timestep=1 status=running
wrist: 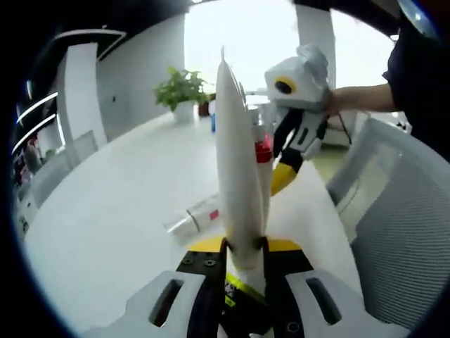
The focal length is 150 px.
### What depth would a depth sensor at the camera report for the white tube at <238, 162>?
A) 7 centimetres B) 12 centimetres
A) 7 centimetres

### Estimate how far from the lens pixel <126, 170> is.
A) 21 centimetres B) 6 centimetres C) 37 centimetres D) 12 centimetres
C) 37 centimetres

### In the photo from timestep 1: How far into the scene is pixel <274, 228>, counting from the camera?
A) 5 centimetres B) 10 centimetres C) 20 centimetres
C) 20 centimetres

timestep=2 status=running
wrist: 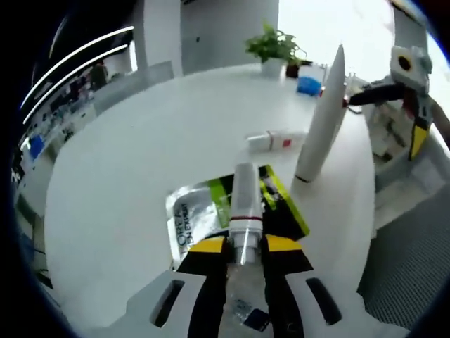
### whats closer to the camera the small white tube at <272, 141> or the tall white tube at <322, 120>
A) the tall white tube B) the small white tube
A) the tall white tube

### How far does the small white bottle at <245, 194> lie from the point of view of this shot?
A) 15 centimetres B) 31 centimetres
A) 15 centimetres

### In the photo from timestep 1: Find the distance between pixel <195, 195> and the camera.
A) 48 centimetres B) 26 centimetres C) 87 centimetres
B) 26 centimetres

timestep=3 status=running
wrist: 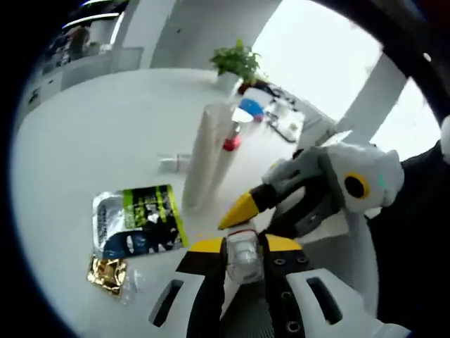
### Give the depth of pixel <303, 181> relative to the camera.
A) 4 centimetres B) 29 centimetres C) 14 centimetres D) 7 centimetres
C) 14 centimetres

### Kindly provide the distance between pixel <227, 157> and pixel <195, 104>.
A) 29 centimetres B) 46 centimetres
B) 46 centimetres

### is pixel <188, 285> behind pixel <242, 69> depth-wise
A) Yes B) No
B) No

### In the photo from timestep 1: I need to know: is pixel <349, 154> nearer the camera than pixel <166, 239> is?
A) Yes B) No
B) No

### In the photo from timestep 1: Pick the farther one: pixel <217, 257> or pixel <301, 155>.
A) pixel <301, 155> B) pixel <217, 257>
A) pixel <301, 155>

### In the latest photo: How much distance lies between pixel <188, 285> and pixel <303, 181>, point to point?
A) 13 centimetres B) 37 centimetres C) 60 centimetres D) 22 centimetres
A) 13 centimetres

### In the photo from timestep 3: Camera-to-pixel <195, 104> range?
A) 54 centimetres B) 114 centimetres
A) 54 centimetres

